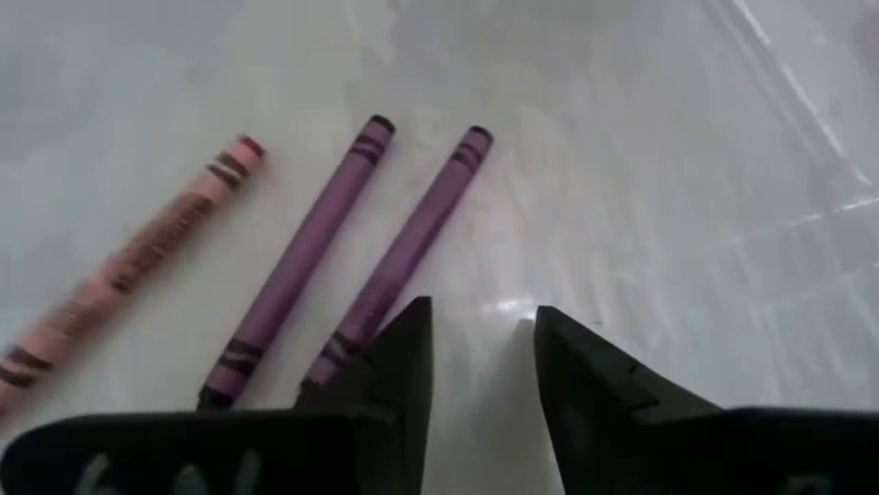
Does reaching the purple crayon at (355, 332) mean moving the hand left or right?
Left, that's it.
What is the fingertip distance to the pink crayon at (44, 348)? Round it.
I'd put it at 11 cm.
